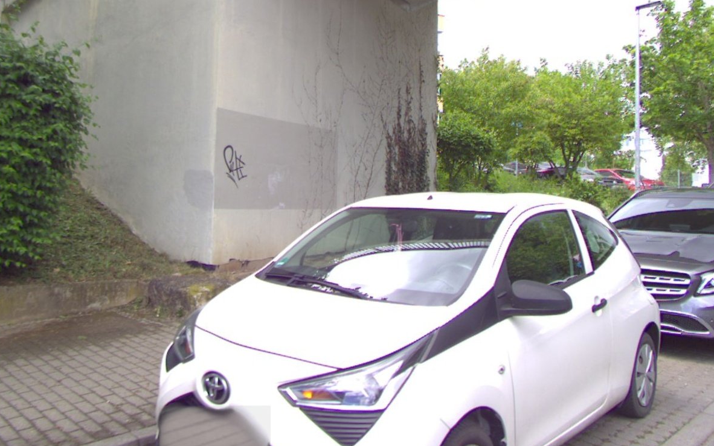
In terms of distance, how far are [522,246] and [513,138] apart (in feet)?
40.6

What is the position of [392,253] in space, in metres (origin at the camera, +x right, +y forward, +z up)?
(0.25, 4.59, -0.21)

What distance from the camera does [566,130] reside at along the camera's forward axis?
20775 mm

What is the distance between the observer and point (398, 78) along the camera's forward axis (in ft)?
34.1

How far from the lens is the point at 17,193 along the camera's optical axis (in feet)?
17.5

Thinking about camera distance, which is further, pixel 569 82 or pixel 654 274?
pixel 569 82

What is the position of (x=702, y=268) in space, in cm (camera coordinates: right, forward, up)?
(296, 579, -36)

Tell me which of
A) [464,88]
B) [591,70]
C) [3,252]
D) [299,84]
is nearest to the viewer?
[3,252]

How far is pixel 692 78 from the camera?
28.9 m

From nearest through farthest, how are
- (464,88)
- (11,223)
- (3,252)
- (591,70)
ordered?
(11,223)
(3,252)
(464,88)
(591,70)

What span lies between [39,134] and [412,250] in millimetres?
3522

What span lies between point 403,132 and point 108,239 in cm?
544

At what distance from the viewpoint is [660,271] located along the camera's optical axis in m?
5.88

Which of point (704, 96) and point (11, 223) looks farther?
point (704, 96)

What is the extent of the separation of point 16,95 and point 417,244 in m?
3.91

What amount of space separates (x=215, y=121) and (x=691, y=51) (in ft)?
80.1

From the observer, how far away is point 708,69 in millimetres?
24848

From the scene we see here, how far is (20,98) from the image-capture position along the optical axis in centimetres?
521

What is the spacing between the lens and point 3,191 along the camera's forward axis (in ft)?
16.8

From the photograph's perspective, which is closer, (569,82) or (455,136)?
(455,136)

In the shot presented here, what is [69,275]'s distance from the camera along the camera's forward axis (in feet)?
20.2

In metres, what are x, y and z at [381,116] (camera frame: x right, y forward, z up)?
(0.38, 10.01, 1.70)

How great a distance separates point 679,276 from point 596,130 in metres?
13.8
